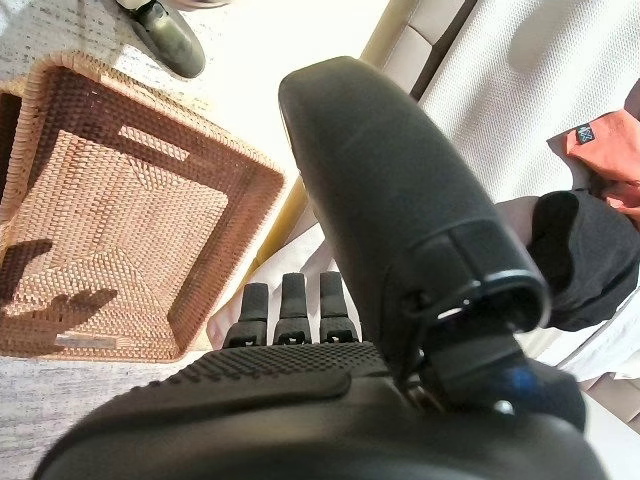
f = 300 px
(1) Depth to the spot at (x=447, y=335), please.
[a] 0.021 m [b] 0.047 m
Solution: [b]
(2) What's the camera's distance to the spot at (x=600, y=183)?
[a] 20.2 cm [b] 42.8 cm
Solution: [b]
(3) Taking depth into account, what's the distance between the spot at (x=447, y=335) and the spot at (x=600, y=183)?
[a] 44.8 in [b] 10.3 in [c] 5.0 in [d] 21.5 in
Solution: [d]
